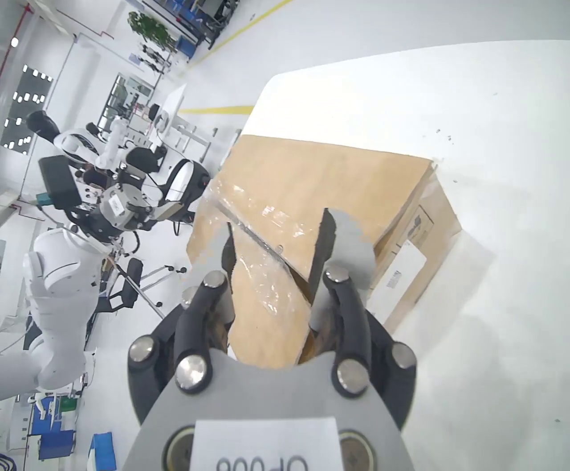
[request] box visible? True or false?
[reply] true
